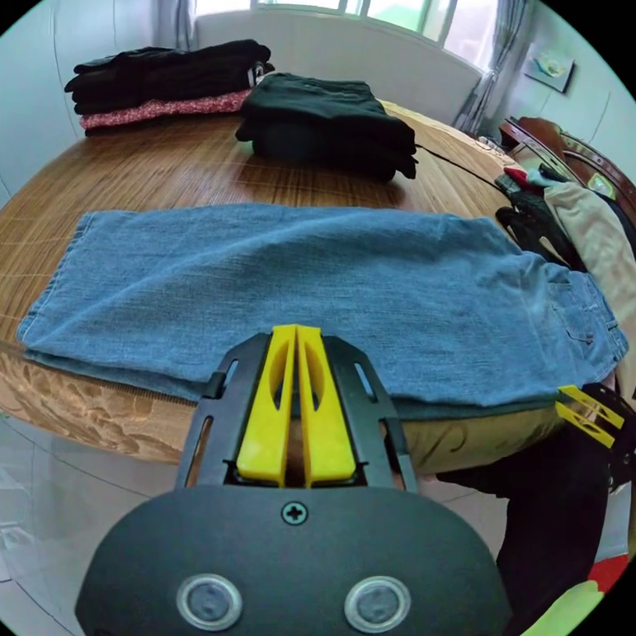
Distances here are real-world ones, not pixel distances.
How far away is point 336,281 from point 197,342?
6.90 inches

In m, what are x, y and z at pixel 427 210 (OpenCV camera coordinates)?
(0.250, -0.241, 0.468)

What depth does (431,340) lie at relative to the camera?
27.3 centimetres

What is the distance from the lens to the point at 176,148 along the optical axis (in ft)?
1.487

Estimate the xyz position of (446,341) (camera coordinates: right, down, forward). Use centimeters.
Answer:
(16.8, 2.8, 28.0)

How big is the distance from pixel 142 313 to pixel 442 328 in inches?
14.39

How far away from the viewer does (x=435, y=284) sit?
0.328m

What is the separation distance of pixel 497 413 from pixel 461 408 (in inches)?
3.19

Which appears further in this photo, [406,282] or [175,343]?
[406,282]

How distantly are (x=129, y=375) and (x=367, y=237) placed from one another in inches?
13.66

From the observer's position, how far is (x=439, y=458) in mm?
268

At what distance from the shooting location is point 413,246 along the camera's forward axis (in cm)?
34.9

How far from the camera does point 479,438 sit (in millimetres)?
267

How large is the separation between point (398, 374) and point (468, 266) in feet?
0.925

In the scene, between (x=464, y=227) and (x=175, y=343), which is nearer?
(x=175, y=343)

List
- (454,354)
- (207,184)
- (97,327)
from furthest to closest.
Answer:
(207,184)
(454,354)
(97,327)

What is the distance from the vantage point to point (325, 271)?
28.8 cm

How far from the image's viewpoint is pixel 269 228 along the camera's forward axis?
0.319 m

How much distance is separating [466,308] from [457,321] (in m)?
0.040

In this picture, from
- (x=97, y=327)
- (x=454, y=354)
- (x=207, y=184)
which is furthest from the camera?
(x=207, y=184)

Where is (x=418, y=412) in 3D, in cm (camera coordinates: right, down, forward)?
(11.6, 10.3, 23.8)

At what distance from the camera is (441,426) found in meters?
0.248

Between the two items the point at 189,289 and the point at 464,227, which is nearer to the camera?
the point at 189,289
